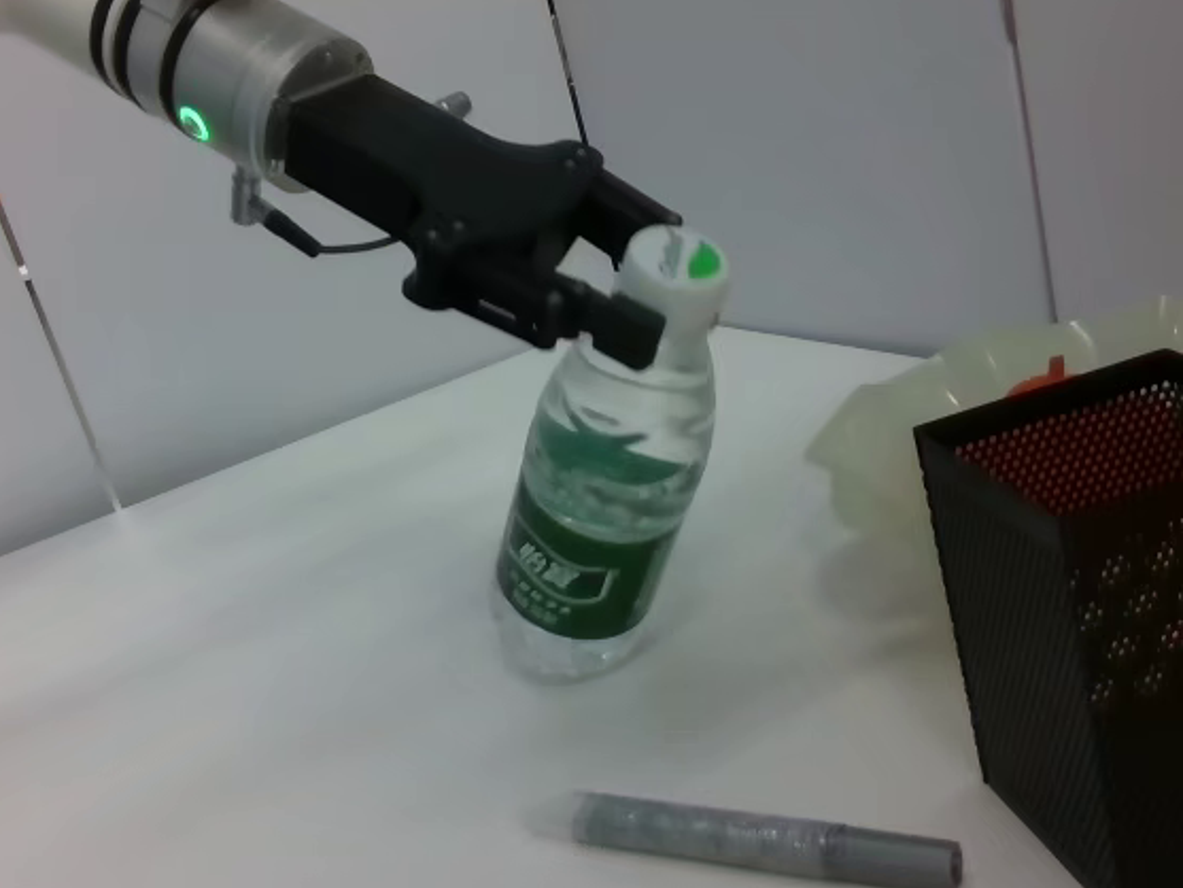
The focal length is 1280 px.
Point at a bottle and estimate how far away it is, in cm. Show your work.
Position in the image: (604, 508)
Edges: (530, 430), (702, 477)
Span in pixels = sqrt((702 - 530)^2 + (477 - 430)^2) = 178 px
Real span: about 6.1 cm
Depth = focal length * real span / span in pixels = 1280 * 6.1 / 178 = 43.9 cm
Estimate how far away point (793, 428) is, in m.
0.680
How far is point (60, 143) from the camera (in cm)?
82.3
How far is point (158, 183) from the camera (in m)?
0.852
